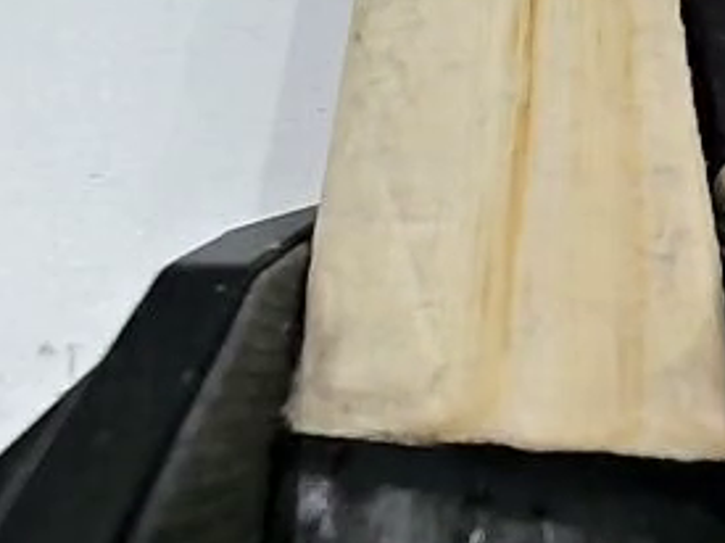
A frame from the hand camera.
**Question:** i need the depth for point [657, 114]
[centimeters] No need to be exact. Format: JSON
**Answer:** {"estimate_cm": 8}

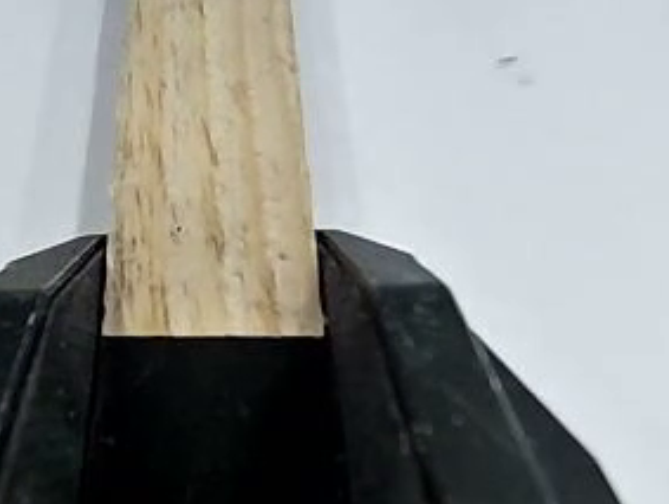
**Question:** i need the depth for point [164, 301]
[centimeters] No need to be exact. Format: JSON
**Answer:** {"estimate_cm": 9}

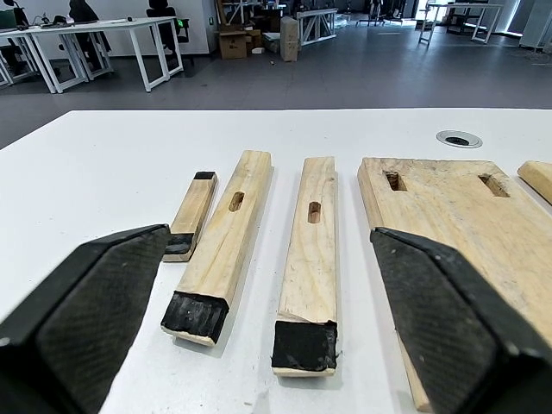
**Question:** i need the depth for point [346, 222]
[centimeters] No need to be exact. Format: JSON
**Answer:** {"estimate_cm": 25}

